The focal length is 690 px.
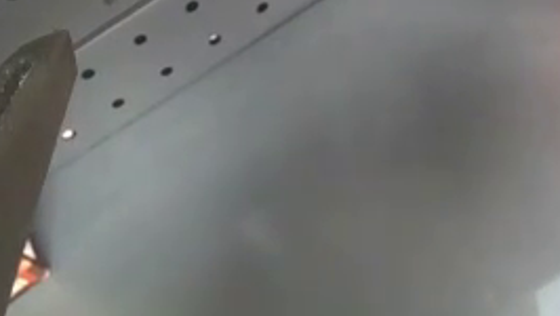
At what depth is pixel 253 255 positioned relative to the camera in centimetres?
26.5

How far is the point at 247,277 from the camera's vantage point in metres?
0.262

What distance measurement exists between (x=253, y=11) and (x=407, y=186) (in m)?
0.099

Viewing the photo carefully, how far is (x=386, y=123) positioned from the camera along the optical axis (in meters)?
0.274

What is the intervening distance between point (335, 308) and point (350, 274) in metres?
0.013

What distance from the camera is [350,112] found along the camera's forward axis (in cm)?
28.0

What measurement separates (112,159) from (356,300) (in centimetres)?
12.3

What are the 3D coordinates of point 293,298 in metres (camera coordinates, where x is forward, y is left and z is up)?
(0.254, -0.005, -0.050)

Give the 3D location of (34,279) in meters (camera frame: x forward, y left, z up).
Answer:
(0.281, 0.098, -0.048)

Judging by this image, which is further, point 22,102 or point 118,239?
point 118,239

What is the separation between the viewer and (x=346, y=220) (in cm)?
26.1

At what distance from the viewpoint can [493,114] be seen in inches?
10.40

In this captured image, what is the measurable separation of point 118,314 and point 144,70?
0.320 feet

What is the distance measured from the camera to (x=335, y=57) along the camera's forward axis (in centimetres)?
29.3

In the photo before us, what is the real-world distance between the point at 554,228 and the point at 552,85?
5.8 centimetres

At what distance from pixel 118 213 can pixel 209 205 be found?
0.039 metres

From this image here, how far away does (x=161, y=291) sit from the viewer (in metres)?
0.268

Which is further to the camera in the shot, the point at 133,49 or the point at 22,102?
the point at 133,49

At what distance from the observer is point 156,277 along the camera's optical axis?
0.888 feet

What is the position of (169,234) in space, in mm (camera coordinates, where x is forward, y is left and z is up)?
(277, 44, -30)

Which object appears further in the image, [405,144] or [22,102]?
[405,144]
